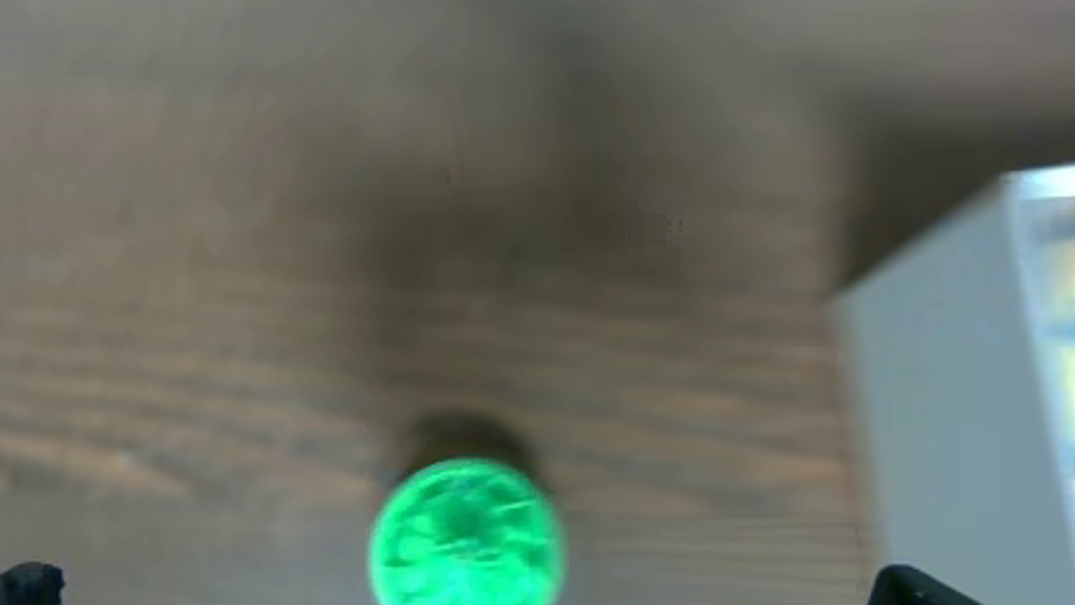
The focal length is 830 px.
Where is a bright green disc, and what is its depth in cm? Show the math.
Location: (466, 550)
Endpoints: (371, 555), (563, 555)
Apparent size = 563 − 371 = 192 px
Actual size ≈ 5.3 cm
Distance from the camera = focal length × actual size ÷ apparent size = 830 × 5.3 ÷ 192 = 22.9 cm
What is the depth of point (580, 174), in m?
0.281
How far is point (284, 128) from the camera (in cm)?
29.1
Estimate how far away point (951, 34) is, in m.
0.287
